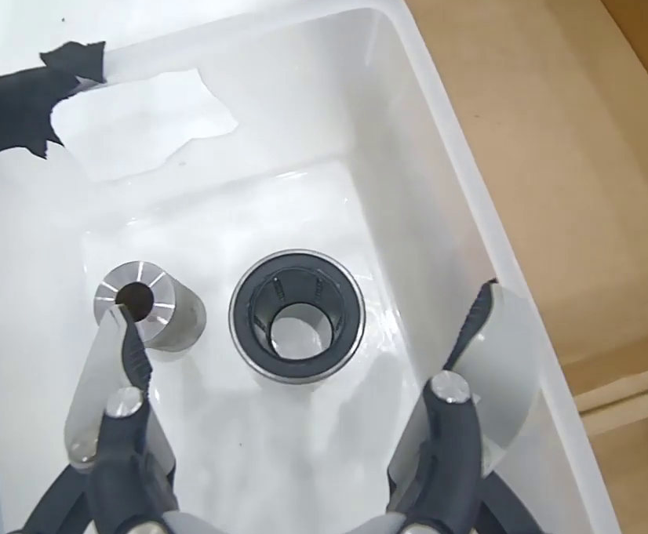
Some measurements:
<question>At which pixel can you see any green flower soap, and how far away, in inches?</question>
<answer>Not visible.</answer>
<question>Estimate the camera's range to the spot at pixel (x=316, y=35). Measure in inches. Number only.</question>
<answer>6.0</answer>
